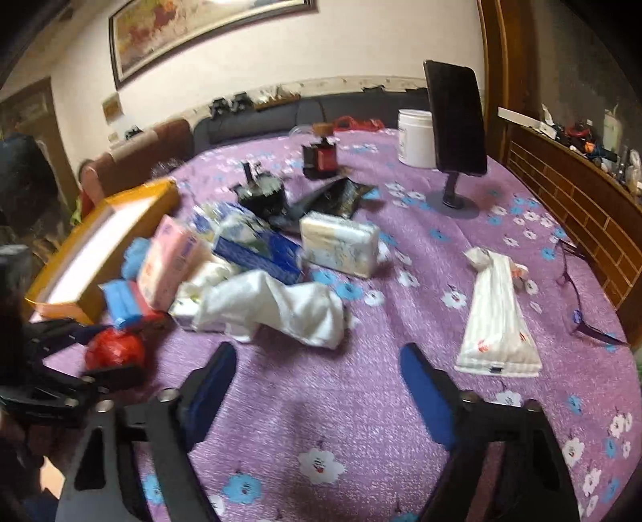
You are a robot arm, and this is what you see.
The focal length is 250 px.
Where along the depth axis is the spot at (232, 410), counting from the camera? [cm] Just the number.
13.9

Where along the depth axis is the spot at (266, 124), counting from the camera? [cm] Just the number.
133.4

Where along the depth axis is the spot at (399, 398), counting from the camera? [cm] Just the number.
13.5

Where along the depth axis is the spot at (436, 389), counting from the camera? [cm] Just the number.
7.5

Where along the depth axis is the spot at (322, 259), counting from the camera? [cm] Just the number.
22.6

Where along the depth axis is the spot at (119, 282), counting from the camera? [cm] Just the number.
19.9

